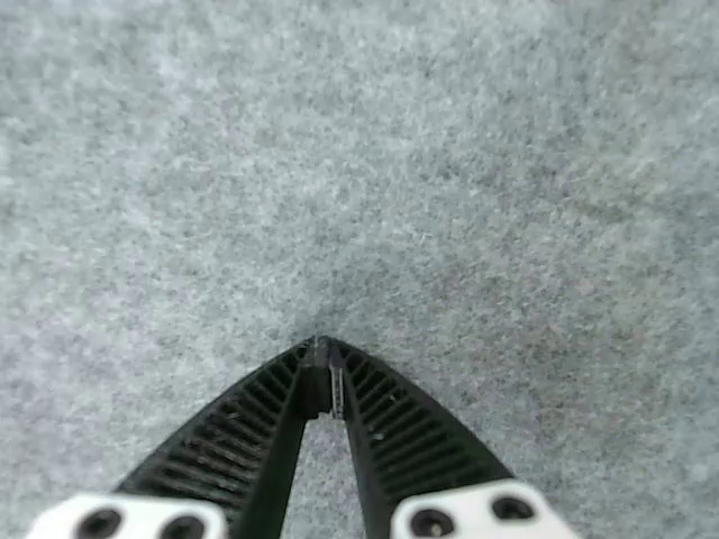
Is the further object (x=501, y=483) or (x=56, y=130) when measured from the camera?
(x=56, y=130)

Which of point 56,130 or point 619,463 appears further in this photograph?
point 619,463

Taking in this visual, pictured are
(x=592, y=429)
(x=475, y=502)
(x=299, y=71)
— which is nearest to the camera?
(x=475, y=502)

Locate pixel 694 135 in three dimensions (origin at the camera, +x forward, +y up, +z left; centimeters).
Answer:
(11.1, 2.8, -7.5)

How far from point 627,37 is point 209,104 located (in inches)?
3.44

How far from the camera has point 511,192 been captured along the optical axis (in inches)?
4.42

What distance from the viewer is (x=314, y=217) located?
0.11m

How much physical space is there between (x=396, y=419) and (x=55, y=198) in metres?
0.08

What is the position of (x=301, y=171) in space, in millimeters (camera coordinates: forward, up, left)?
(110, 20, 10)

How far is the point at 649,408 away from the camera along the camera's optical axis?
4.94 inches

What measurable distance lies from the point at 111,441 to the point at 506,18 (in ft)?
0.42

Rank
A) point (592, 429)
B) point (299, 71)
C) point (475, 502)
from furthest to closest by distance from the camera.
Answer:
1. point (592, 429)
2. point (299, 71)
3. point (475, 502)

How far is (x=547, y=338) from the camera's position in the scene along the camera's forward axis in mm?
120

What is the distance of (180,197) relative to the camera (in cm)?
11.0

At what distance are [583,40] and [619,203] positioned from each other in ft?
0.12

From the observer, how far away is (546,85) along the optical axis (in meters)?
0.11

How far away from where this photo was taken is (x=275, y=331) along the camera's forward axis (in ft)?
0.39

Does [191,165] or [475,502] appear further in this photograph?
[191,165]

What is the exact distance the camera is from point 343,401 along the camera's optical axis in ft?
0.35

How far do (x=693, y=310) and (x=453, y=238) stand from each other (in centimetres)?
6.0

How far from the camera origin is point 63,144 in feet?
0.35

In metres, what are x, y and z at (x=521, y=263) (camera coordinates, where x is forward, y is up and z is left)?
(0.116, 0.000, -0.039)
